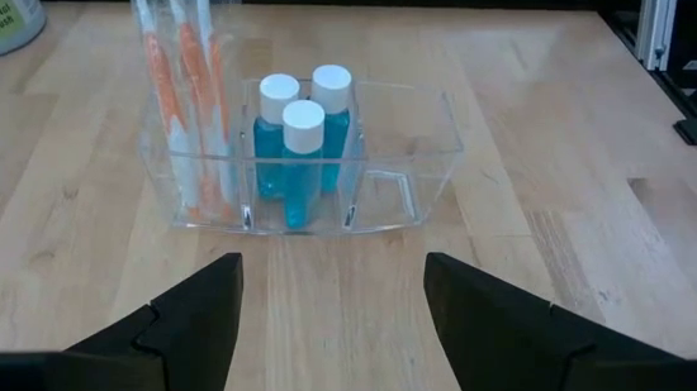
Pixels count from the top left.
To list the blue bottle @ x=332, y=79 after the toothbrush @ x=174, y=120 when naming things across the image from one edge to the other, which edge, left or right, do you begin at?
Left
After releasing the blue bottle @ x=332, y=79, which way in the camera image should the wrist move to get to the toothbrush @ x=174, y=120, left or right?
Left
